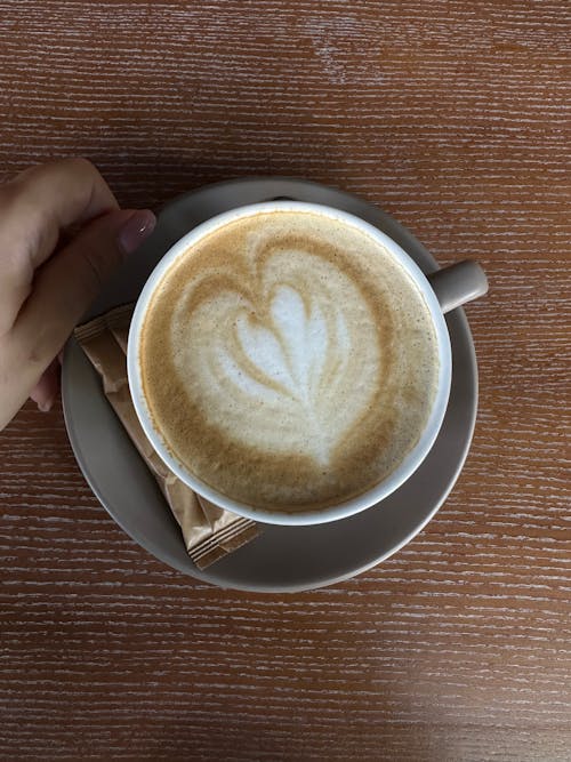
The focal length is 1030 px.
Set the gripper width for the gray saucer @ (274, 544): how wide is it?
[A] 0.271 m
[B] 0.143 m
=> [B] 0.143 m
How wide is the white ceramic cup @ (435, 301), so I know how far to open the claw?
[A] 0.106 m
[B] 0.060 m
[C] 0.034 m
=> [A] 0.106 m
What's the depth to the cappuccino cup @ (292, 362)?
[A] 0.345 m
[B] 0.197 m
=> [A] 0.345 m
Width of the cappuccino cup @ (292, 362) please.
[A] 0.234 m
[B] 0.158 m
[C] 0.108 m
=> [C] 0.108 m
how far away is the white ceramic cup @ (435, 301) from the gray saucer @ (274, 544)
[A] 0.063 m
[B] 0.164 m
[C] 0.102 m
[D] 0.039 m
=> [C] 0.102 m
